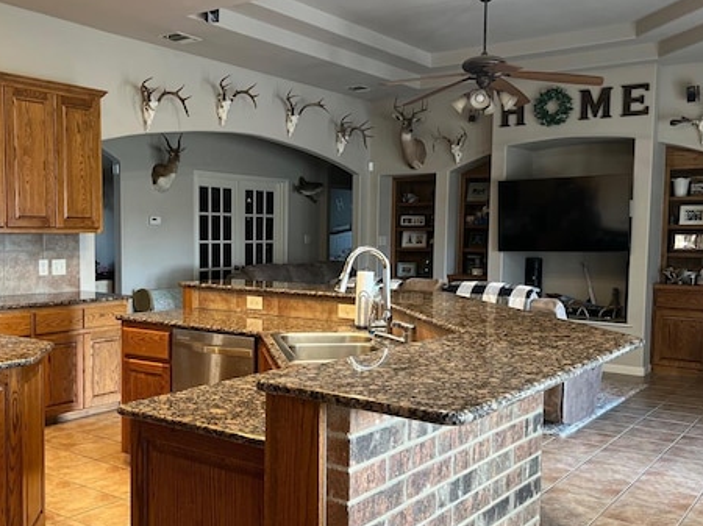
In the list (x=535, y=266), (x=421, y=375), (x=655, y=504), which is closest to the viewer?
(x=421, y=375)

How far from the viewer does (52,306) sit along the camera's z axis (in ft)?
15.2

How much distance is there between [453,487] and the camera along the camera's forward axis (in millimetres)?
1871

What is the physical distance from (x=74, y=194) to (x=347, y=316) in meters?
2.37

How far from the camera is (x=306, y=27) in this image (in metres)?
5.88

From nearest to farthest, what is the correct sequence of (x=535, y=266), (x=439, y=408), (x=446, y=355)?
(x=439, y=408) → (x=446, y=355) → (x=535, y=266)

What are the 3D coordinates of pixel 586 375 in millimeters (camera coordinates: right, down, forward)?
(1759, 849, 5474)

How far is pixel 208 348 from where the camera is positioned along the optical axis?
148 inches

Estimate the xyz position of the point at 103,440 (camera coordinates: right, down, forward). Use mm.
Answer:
(-1596, 1149, 4441)

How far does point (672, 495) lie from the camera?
3.90 metres

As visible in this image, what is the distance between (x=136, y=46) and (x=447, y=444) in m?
4.84

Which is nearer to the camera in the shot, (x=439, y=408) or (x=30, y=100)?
(x=439, y=408)

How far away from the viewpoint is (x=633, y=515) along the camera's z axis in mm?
3605

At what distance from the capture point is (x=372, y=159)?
348 inches

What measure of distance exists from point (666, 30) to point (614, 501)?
4196mm

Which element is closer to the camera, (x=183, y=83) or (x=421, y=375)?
(x=421, y=375)

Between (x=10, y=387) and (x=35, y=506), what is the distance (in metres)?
0.59

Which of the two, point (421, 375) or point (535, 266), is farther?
point (535, 266)

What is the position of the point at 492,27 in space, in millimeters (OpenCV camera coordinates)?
(1226, -2061, 6384)

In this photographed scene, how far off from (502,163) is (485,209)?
2.95ft

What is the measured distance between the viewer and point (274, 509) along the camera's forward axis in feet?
4.96

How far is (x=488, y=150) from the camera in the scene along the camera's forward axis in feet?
26.8

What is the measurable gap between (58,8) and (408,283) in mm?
3487
